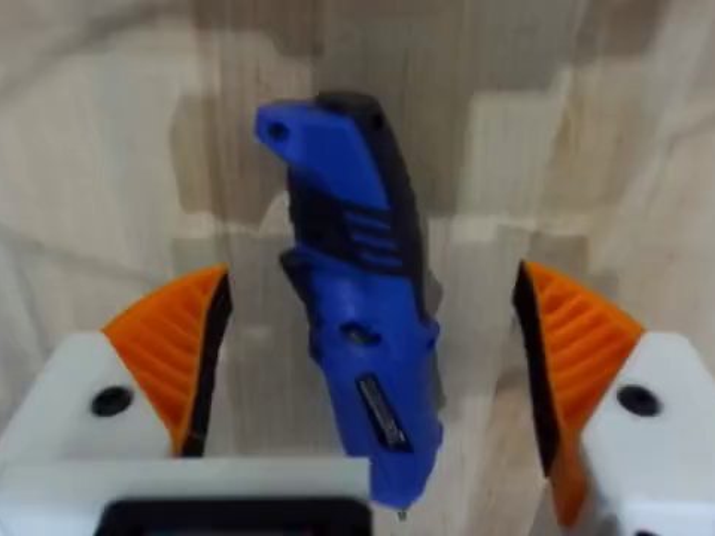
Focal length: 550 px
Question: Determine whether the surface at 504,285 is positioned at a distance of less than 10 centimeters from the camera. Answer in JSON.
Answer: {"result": false}

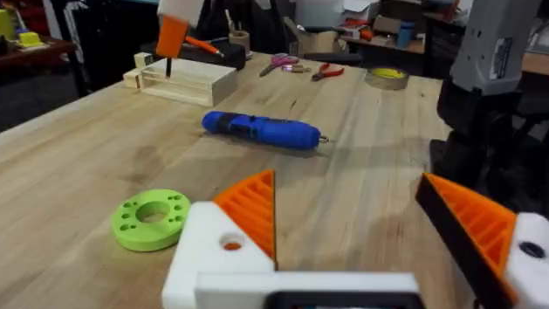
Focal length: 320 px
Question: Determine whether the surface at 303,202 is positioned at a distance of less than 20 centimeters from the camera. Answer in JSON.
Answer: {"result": false}

